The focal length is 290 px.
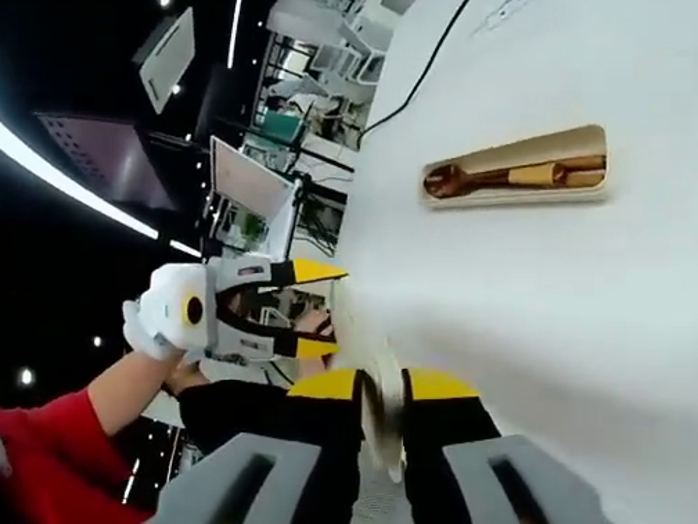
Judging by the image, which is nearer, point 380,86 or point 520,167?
point 520,167

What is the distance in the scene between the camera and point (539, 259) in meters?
0.19

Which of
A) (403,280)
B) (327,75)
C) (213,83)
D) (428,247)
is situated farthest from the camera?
(327,75)

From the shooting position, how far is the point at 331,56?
122.03 inches

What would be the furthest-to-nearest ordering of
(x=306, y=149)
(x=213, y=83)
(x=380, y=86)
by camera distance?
(x=306, y=149) → (x=213, y=83) → (x=380, y=86)

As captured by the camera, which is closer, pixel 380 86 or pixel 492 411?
pixel 492 411

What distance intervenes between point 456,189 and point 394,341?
0.641 feet

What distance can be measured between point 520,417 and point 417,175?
34.0 centimetres

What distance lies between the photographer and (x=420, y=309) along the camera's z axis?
31.8 centimetres

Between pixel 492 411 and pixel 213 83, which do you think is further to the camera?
pixel 213 83

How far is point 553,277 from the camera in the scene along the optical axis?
173 mm

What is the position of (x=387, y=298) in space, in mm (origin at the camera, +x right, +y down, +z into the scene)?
(51, 50, 395)

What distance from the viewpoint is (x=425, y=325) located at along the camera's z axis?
30.2 cm

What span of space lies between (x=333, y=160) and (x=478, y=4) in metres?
1.69

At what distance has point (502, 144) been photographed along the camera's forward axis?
21.7cm

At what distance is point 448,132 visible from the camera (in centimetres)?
35.0

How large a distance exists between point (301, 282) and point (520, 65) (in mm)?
333

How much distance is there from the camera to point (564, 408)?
13.5 centimetres

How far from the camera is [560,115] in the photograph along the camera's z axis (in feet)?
0.60

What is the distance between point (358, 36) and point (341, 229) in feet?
7.28

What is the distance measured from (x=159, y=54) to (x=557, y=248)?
3310 mm

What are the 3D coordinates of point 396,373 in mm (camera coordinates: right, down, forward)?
(17, 42, 102)

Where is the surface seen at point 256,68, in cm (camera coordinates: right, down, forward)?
(-217.2, -421.7, 526.2)
